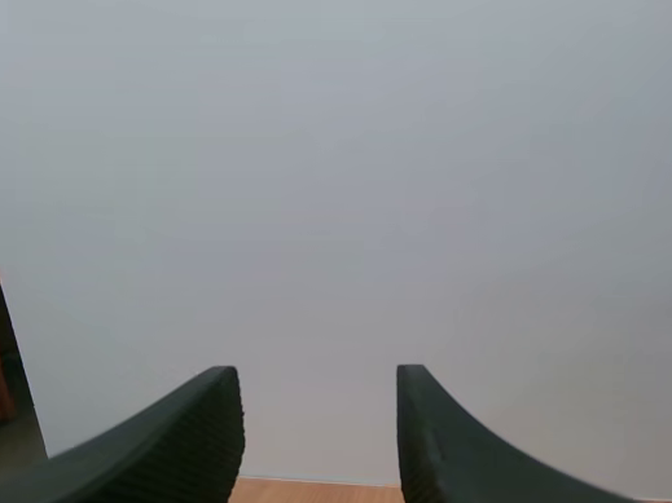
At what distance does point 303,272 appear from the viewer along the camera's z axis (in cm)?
41.3

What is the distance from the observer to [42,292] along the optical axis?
483 millimetres

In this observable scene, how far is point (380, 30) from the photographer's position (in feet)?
1.151

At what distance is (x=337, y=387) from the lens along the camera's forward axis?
0.433 metres

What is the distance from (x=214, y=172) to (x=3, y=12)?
0.679 feet

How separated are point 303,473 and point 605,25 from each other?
43.6cm

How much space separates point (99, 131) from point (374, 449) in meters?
0.354

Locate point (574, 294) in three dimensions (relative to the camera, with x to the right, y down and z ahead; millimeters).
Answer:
(178, 32, 363)

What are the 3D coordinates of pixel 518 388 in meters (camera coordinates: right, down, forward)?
(0.146, 0.110, 0.391)

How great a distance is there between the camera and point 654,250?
0.341m

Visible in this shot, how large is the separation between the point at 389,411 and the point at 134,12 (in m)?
0.375

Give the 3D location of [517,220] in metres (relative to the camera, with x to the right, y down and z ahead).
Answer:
(0.133, -0.023, 0.360)

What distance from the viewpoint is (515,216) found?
36.0cm

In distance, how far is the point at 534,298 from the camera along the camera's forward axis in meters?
0.371

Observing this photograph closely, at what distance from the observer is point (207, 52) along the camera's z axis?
0.384 metres

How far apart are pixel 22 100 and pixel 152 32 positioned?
0.132 m

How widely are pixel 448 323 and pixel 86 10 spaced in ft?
1.211

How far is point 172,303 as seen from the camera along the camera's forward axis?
0.453 m

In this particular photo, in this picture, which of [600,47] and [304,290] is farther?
[304,290]

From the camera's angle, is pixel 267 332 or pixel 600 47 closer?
pixel 600 47
